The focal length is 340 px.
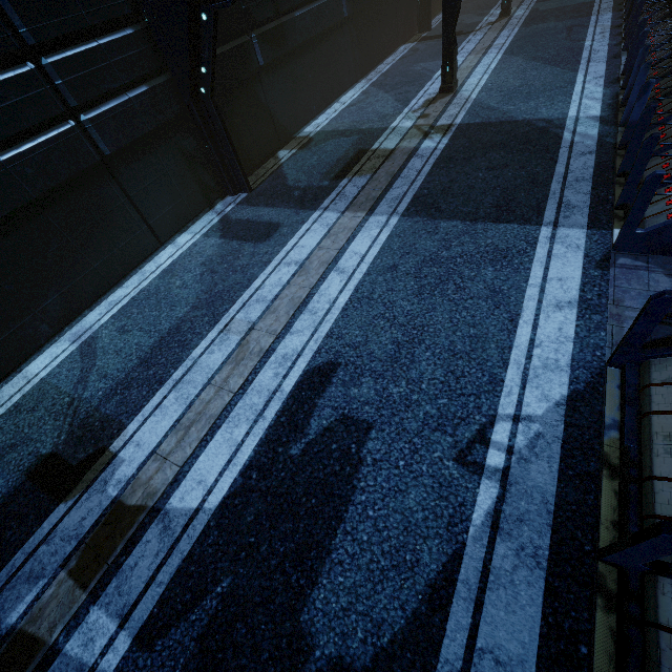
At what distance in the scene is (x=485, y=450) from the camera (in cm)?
398

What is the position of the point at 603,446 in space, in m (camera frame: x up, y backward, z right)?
(-1.23, -3.72, 2.96)

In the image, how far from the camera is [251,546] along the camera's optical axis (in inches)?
152

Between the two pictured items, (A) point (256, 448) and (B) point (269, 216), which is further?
(B) point (269, 216)

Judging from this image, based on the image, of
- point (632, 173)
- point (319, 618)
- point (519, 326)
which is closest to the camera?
point (319, 618)

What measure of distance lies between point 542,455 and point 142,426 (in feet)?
18.4

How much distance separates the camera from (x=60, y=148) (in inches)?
258

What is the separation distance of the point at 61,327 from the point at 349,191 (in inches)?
295

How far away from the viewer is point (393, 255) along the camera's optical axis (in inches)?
265

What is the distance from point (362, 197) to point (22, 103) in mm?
6741

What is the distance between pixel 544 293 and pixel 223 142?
871 cm

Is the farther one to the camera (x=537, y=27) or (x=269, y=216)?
(x=537, y=27)

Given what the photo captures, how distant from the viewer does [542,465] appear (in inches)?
148

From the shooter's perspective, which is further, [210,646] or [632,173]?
[632,173]

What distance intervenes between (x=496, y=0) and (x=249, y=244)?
1003 inches

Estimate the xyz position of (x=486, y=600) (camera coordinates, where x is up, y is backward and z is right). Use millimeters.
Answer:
(-2464, -3135, 1406)

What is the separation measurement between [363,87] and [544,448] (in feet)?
53.7

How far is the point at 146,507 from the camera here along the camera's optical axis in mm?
4395

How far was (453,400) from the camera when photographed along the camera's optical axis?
4.48 metres

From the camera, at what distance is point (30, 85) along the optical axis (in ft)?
19.7

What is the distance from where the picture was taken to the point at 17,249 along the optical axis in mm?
6500

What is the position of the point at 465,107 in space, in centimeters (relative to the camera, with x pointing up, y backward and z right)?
(738, -1085, 419)

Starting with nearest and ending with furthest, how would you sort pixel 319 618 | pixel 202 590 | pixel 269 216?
1. pixel 319 618
2. pixel 202 590
3. pixel 269 216
